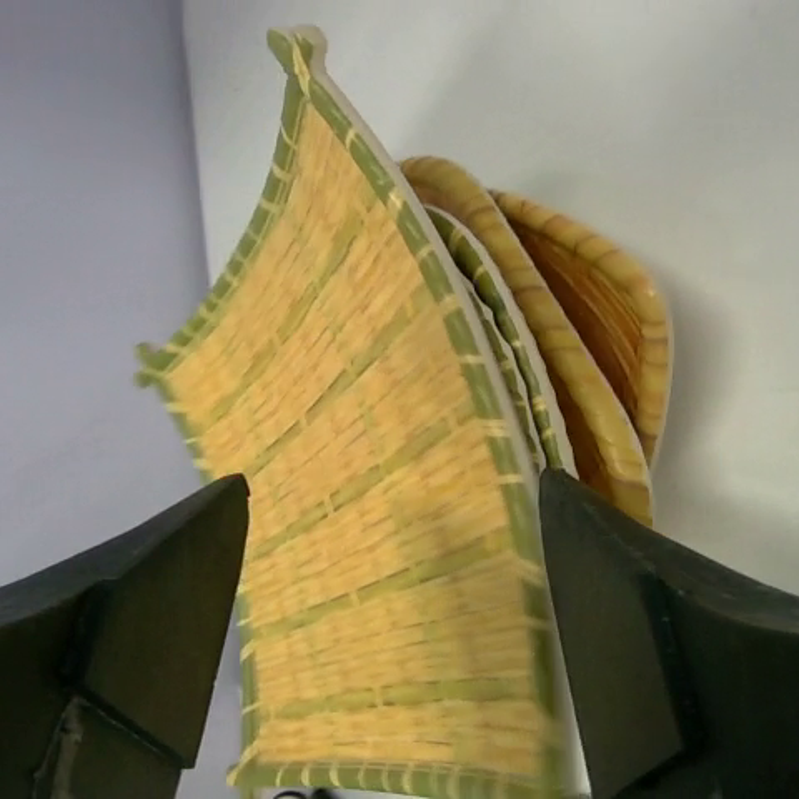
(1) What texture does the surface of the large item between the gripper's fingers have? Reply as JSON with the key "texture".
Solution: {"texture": "woven"}
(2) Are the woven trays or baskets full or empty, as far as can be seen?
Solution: They look empty, with nothing visible in them.
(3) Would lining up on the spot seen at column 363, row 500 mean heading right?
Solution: No.
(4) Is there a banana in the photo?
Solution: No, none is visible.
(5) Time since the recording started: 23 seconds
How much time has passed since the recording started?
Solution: 23 seconds
